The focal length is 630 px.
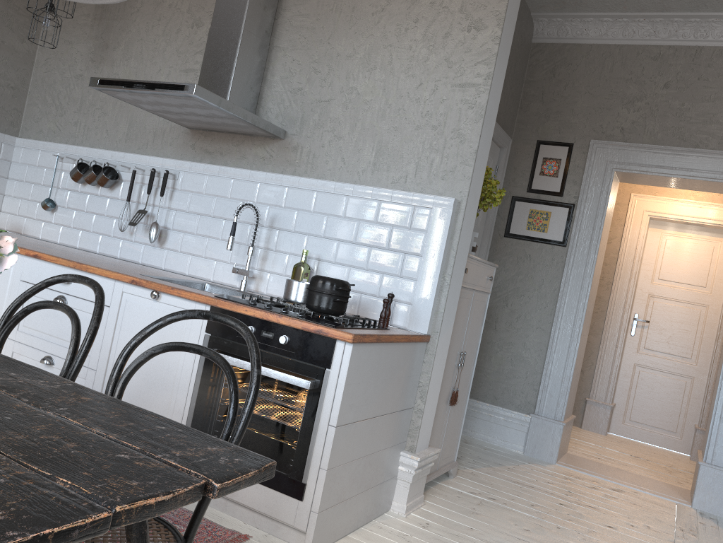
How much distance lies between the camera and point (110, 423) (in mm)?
1121

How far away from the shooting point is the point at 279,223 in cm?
339

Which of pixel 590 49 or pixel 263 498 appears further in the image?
pixel 590 49

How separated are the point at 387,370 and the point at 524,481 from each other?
180 cm

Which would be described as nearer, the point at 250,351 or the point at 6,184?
the point at 250,351

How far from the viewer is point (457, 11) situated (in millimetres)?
3103

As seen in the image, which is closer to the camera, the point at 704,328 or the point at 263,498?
the point at 263,498

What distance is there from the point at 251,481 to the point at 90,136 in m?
3.80

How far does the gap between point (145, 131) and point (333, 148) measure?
1.40 m

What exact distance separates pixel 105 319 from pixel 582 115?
11.9 feet

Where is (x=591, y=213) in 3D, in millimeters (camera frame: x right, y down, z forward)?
(1503, -426, 4635)

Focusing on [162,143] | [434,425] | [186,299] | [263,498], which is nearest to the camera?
[263,498]

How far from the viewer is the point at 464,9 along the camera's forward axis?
309cm

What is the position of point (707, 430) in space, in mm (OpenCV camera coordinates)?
(2209, 1097, 4326)

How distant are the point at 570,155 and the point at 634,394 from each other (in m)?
2.79

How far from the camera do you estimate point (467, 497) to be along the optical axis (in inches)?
134

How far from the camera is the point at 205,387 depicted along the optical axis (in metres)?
2.59

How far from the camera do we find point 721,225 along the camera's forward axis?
5.91 m

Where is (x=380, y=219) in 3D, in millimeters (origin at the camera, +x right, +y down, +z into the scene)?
(-38, -259, 3126)

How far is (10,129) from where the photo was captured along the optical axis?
443 cm

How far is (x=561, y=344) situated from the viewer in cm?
464

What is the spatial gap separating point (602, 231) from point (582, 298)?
52cm

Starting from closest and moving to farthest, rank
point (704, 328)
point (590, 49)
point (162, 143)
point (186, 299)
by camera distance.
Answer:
point (186, 299), point (162, 143), point (590, 49), point (704, 328)
